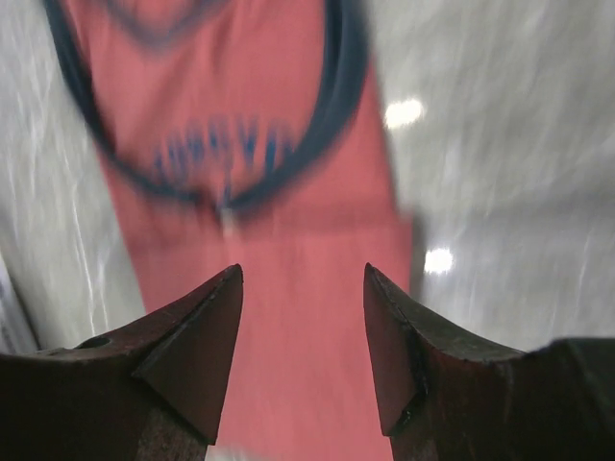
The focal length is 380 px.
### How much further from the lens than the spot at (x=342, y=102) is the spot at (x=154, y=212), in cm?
10.5 cm.

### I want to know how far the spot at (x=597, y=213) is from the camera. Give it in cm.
17.6 cm.

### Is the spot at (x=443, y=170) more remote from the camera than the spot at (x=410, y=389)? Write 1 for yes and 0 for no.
1

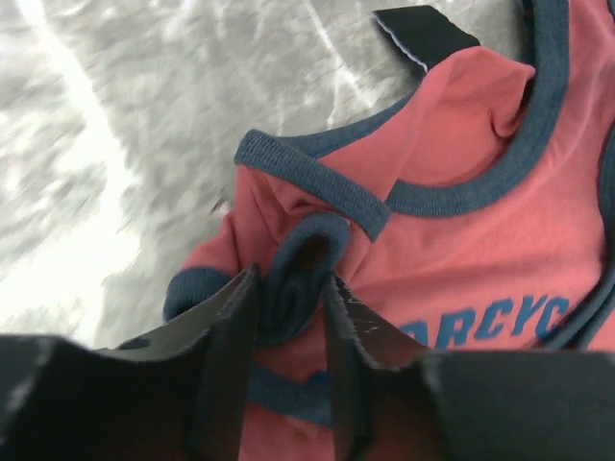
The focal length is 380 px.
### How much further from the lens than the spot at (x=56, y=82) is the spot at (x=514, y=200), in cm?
4.9 cm.

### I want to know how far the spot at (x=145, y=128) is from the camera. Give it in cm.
15.2 cm.

